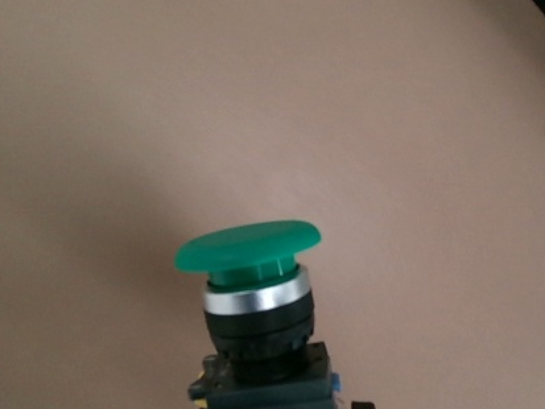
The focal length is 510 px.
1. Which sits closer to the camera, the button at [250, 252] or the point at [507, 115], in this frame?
The button at [250, 252].
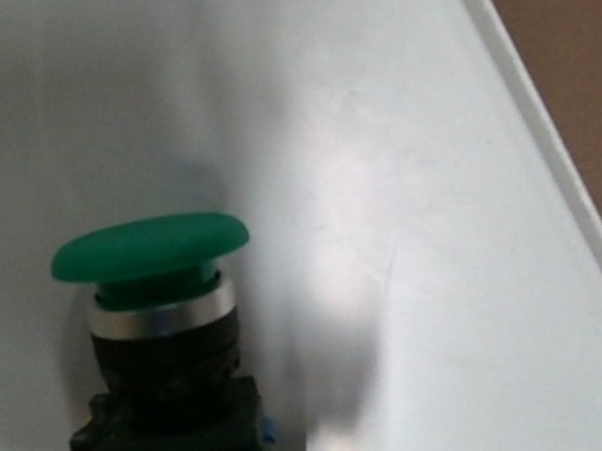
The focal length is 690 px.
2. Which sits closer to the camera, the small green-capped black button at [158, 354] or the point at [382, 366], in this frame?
The small green-capped black button at [158, 354].
